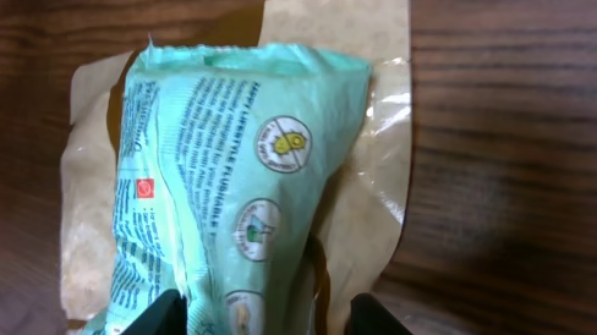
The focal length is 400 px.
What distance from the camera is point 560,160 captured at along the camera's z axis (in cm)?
9.5

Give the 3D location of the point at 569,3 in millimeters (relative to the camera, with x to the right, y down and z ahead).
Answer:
(62, -38, 93)

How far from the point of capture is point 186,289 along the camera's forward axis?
0.312 ft

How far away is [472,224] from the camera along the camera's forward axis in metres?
0.10

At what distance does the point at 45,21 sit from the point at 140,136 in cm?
14.5

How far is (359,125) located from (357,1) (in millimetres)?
37

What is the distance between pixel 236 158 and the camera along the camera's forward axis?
9.2 centimetres

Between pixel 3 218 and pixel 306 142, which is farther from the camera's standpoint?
pixel 3 218

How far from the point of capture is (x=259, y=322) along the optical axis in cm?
9.0

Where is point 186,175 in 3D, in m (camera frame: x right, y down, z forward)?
(-0.027, 0.002, 0.094)

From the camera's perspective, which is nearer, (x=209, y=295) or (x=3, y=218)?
(x=209, y=295)

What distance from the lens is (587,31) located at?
0.302 ft

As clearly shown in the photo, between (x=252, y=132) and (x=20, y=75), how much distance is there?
0.19 meters

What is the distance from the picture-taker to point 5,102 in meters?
0.22

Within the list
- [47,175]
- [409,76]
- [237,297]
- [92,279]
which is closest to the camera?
[237,297]

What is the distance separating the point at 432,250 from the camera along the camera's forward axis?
4.30 inches

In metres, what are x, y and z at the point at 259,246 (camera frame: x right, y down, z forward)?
(-0.009, 0.018, 0.090)

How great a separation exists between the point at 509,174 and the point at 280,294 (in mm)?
64

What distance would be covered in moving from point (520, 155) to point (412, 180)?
0.087ft

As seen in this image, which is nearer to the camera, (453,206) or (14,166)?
(453,206)

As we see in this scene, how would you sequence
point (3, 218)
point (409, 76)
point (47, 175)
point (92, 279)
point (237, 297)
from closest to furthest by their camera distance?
point (237, 297) → point (409, 76) → point (92, 279) → point (47, 175) → point (3, 218)

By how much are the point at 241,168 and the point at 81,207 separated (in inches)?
4.84

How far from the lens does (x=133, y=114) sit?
107 mm
